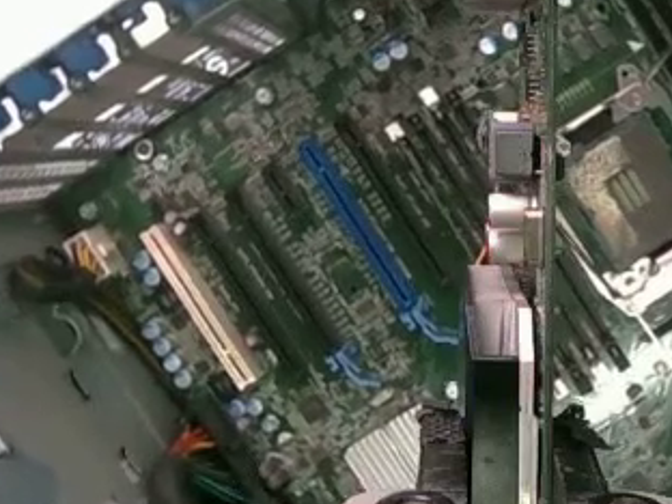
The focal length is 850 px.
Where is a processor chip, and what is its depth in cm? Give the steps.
Position in the image: (627, 186)
Edges: (603, 137), (663, 249)
Span in the image = sqrt((663 - 603)**2 + (249 - 137)**2) = 127 px
Actual span ~ 5.9 cm
Distance from the camera = focal length * actual span / span in the image = 850 * 5.9 / 127 = 39.5 cm
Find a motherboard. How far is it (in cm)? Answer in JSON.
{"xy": [287, 235], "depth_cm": 40.0}
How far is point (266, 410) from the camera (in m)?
0.40
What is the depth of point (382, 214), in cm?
39.9
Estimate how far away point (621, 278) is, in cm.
39.5
